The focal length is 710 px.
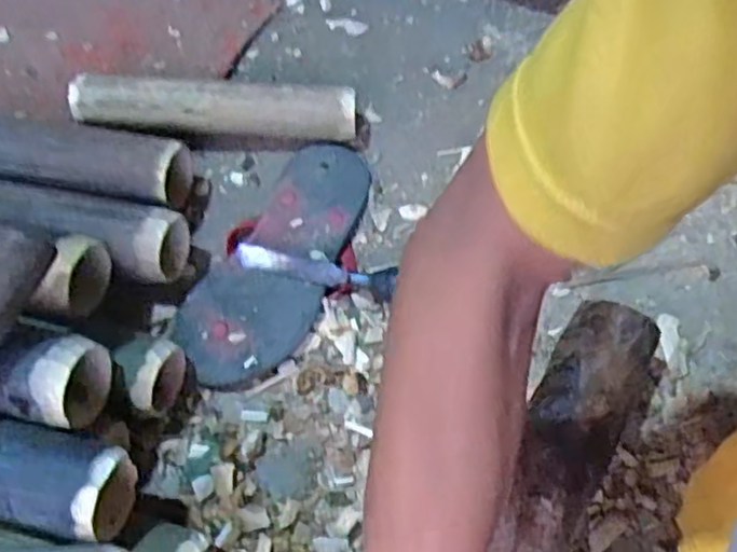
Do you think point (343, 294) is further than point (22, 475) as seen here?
Yes

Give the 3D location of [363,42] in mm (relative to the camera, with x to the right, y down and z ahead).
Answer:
(-5, -231, 703)

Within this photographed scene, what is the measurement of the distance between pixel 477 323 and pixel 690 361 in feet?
1.132

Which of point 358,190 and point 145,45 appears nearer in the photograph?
point 358,190

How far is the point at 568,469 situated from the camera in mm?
460

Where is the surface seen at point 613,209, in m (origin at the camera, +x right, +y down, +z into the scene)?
(0.074, -0.020, 0.216)

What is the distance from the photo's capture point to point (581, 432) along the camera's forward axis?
1.532ft

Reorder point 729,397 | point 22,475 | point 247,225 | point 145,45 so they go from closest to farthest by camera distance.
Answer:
point 22,475, point 729,397, point 247,225, point 145,45

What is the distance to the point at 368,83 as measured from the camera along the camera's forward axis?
673 millimetres

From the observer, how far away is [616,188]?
21.1 cm

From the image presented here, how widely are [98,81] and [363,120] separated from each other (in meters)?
0.238

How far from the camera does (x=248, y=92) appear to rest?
0.621 meters

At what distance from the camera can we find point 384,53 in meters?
0.689

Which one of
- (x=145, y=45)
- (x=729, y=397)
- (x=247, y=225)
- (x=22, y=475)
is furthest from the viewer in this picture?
(x=145, y=45)

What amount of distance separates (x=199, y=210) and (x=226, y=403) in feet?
0.606

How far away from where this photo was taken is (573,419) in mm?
469

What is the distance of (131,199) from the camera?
1.907ft

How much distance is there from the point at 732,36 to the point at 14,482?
43.7cm

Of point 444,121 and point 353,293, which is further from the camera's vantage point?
point 444,121

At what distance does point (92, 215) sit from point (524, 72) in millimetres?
426

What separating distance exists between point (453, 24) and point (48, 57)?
1.349 feet

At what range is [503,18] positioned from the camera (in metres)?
0.691

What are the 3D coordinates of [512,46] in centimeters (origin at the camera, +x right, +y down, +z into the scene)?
(13.6, -21.7, 67.4)
